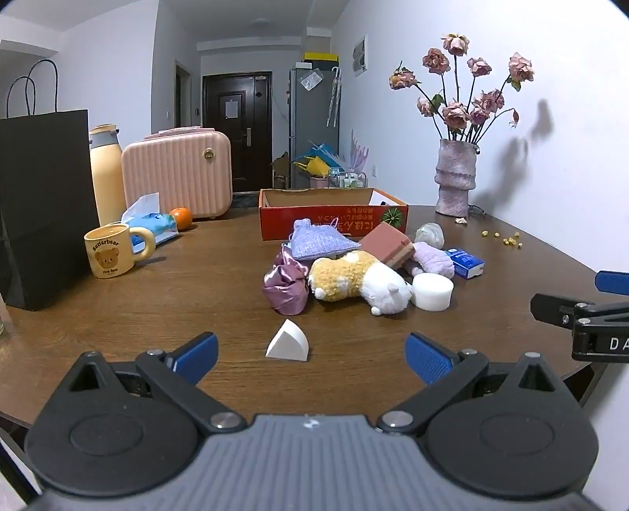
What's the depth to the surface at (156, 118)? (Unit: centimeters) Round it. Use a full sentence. In this image, the depth of the surface at (156, 118) is roughly 246 cm.
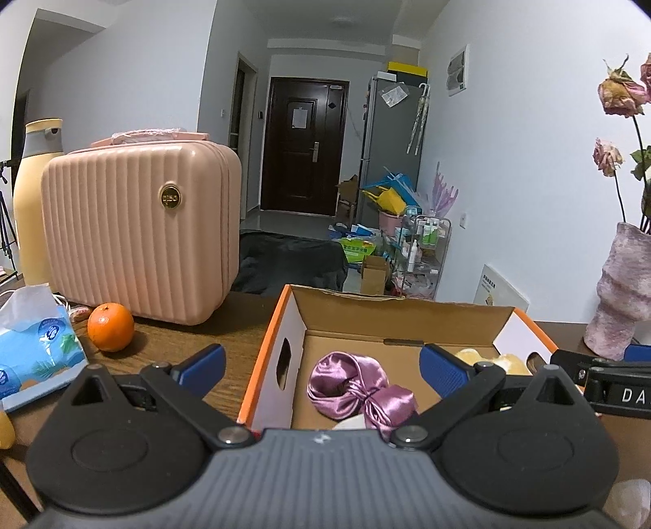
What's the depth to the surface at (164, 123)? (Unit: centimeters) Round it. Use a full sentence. In this image, the depth of the surface at (164, 123) is roughly 214 cm.
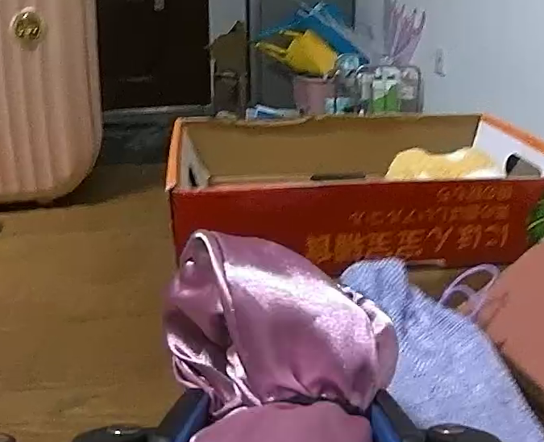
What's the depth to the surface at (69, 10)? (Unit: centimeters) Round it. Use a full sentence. In this image, the depth of the surface at (69, 10) is roughly 50 cm.
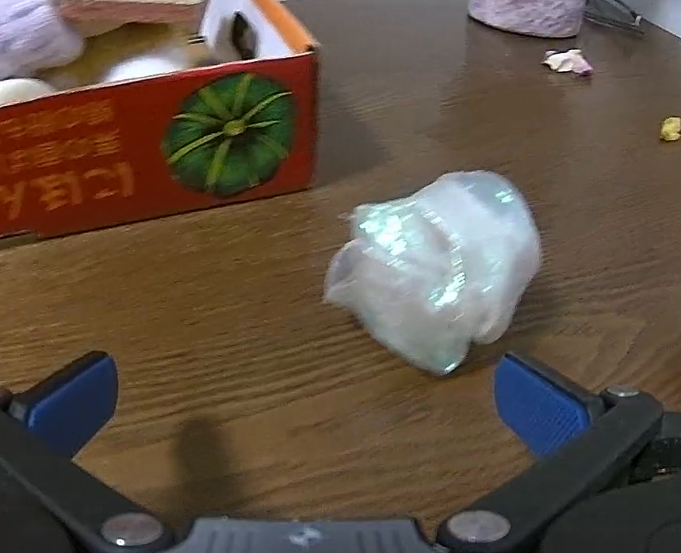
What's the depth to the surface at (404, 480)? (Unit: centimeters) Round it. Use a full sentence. In this image, the depth of the surface at (404, 480) is roughly 17 cm.
